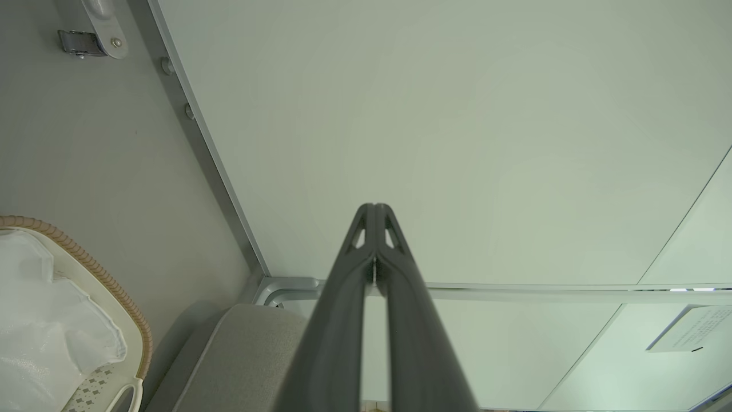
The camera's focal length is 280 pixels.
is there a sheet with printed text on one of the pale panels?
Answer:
yes, there's a sheet with printing on it over on the right.
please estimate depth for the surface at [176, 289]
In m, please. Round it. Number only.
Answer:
0.63
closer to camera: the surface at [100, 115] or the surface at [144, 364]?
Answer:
surface at [144, 364]
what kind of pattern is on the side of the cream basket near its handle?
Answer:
small punched-looking holes
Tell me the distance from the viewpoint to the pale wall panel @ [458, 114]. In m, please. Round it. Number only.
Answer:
0.56
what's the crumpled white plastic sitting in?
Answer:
it's inside the cream basket with the tan rim.
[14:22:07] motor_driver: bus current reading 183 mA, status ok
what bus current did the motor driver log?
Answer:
it logged 183 mA.
